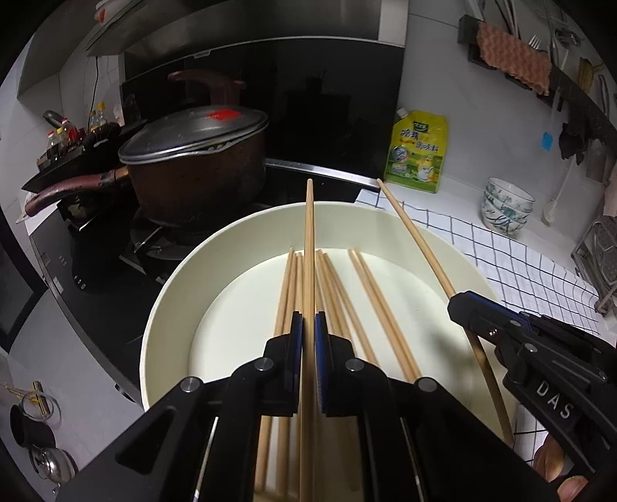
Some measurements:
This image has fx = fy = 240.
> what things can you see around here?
there are wooden chopsticks, a large bowl, a lidded pot, a pouch, small patterned bowls, a checked cloth, hanging utensils and black grippers.
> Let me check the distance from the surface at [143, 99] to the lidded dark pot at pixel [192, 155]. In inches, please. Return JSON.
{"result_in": 25.5}
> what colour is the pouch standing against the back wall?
it's mostly yellow with some green.
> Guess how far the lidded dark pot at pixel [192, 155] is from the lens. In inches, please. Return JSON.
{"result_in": 7.0}
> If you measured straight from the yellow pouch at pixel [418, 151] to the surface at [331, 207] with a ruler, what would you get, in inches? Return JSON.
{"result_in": 12.9}
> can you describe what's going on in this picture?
a black gripper is holding a wooden chopstick upright over a big pale bowl with more chopsticks in it, and another gripper on the right is by a second chopstick. it's in a kitchen, with a lidded pot on the stove at the left. a checked cloth, a pouch and some small patterned bowls are on the counter to the right.
